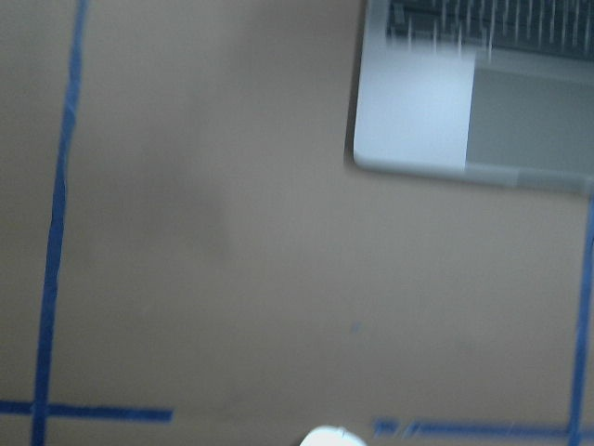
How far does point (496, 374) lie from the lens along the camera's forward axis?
0.33 meters

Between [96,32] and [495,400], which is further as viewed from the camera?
[495,400]

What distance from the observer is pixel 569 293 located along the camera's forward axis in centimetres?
33.3

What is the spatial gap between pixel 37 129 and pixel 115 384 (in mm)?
189

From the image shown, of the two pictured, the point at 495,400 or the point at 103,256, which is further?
the point at 495,400

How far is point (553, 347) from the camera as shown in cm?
33.2

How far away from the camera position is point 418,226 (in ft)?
1.07

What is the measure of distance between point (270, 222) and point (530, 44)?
242 millimetres

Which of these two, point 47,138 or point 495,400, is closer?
point 47,138

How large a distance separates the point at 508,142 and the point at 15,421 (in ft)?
1.35

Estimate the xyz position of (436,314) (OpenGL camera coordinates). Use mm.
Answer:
(105, -67, -326)

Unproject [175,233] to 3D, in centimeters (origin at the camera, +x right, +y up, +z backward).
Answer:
(-8.8, -0.6, -31.1)

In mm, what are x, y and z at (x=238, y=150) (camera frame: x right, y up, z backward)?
(-43, 55, -315)

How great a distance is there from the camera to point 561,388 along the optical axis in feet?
1.09

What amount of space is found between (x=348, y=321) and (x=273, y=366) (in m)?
0.06

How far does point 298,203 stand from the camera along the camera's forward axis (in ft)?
1.04

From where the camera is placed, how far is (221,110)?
314mm

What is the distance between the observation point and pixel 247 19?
1.038ft

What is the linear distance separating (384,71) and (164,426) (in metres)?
0.30

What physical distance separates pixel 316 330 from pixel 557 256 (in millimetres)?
194

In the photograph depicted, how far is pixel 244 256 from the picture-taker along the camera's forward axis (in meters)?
0.32
